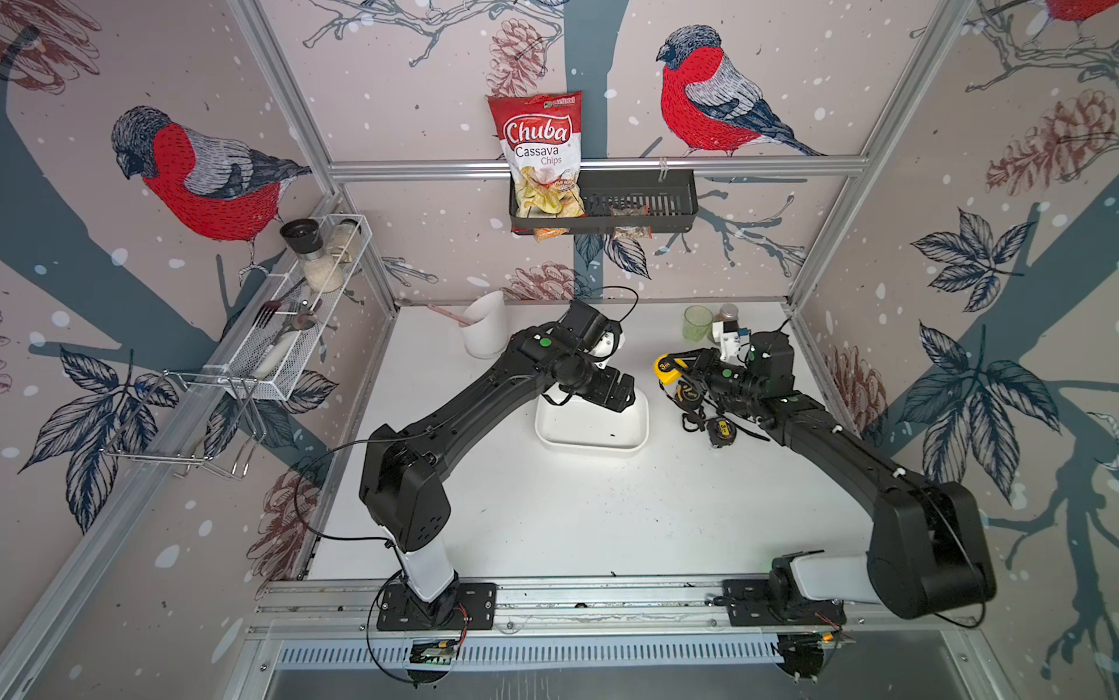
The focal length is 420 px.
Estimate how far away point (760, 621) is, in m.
0.728
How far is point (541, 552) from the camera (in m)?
0.814
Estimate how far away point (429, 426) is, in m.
0.479
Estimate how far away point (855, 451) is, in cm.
52.4
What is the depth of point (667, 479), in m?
0.901
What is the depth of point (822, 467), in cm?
56.2
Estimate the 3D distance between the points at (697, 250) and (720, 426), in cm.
50.3
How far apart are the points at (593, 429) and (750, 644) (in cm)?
47.0
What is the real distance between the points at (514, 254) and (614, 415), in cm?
52.0
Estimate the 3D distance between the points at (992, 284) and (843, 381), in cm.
42.9
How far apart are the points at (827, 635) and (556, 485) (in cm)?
53.4
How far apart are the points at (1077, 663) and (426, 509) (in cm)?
90.9
